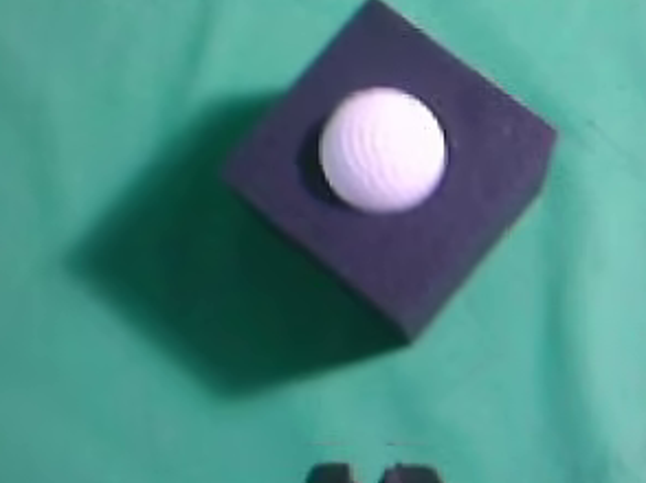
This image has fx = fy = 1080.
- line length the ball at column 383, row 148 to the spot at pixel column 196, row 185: 0.132 m
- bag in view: 0
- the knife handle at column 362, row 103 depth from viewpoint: No knife handle visible
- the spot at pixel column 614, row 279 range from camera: 0.419 m
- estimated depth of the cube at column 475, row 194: 0.350 m
